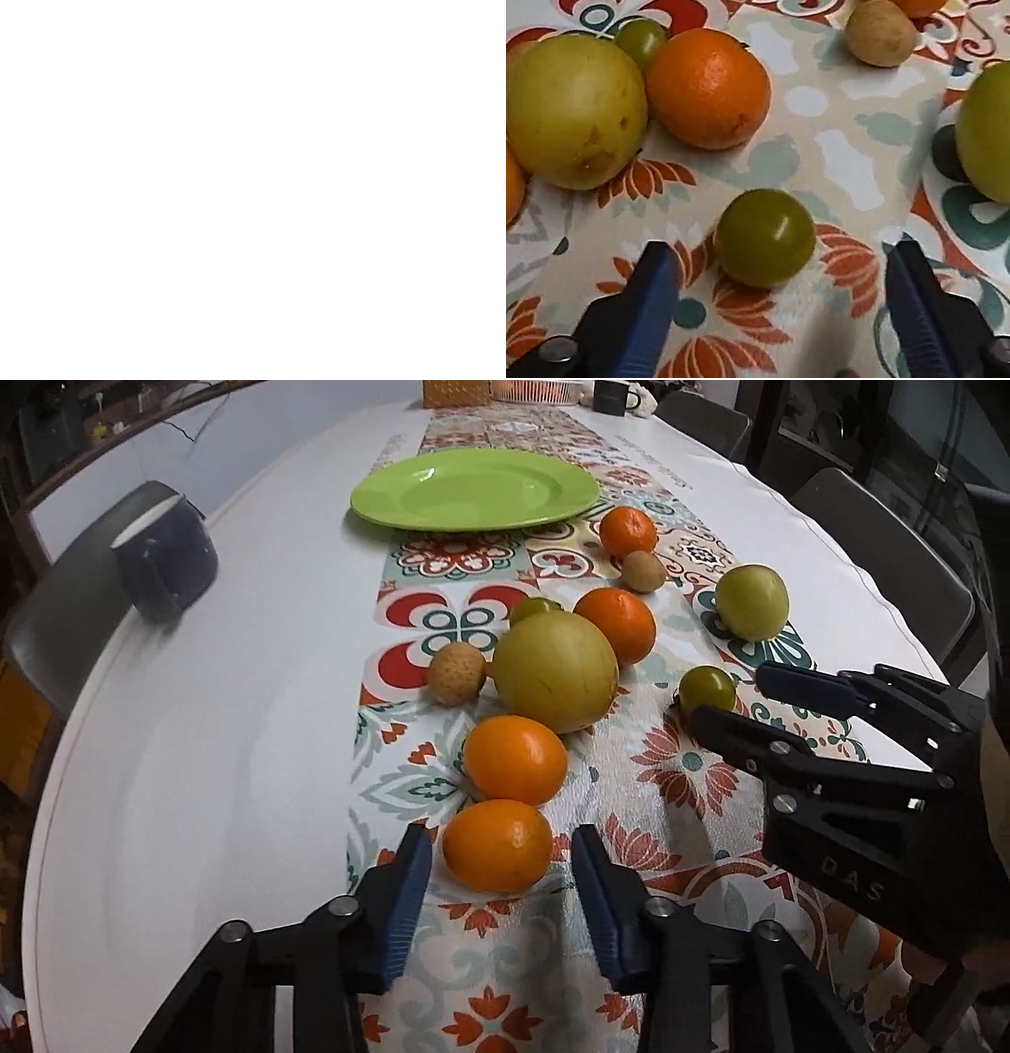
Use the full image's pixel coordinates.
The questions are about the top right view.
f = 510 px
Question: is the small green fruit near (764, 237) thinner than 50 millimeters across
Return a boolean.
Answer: True

